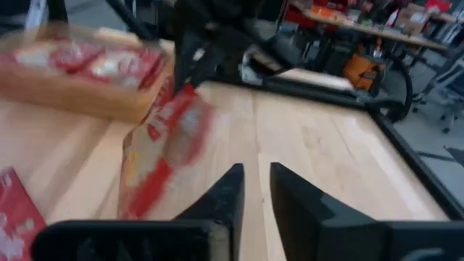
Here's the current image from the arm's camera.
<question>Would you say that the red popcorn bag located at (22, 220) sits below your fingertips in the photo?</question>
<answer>Yes.</answer>
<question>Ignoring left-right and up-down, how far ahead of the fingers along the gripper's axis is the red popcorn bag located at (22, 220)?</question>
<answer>3 inches or so.</answer>
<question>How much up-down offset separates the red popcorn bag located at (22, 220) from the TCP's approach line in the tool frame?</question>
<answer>4 inches down relative to the gripper axis.</answer>
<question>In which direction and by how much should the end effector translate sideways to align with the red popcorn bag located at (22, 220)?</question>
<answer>About 8 inches to the left, I think.</answer>
